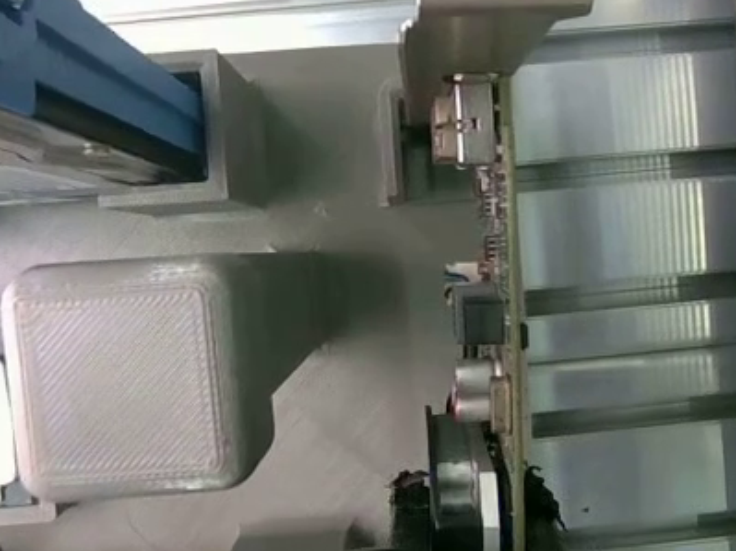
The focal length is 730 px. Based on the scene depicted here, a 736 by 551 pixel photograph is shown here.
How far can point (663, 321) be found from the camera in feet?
0.744

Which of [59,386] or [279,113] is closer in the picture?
[59,386]

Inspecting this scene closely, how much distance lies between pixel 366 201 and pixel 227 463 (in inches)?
5.77

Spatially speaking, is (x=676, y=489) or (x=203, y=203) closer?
(x=203, y=203)

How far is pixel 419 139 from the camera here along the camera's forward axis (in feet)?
0.670

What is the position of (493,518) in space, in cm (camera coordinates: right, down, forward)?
(2.1, 4.1, 12.0)

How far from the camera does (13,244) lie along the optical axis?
0.231 m

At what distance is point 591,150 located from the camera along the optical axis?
8.89 inches

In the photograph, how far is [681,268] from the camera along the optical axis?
225mm

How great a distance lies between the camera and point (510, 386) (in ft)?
0.434

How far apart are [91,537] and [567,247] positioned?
176mm

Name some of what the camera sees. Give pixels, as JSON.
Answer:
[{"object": "gpu", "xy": [493, 264]}]

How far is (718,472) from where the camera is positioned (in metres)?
0.227

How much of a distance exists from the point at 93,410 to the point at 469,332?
0.071 meters

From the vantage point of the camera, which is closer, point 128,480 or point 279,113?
point 128,480

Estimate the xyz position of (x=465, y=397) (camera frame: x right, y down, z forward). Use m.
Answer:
(0.019, 0.024, 0.140)

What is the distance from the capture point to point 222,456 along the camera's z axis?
0.288 ft
